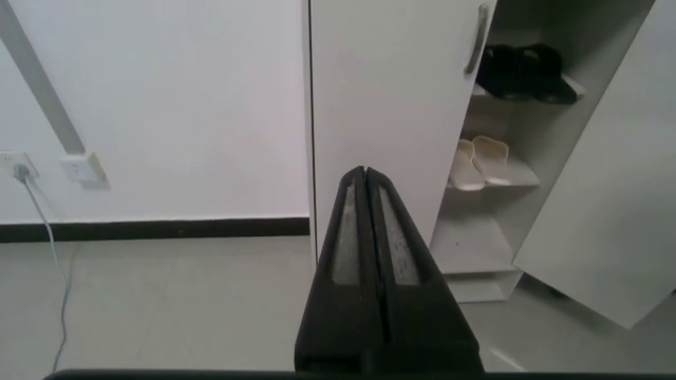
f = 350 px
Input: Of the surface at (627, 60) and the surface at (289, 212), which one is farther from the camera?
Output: Looks like the surface at (289, 212).
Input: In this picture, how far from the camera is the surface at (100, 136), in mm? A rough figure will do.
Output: It's roughly 897 millimetres from the lens.
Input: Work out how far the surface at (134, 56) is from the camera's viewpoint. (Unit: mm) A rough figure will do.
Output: Its depth is about 779 millimetres.
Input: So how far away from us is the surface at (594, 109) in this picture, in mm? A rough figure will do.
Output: 632 millimetres or so.
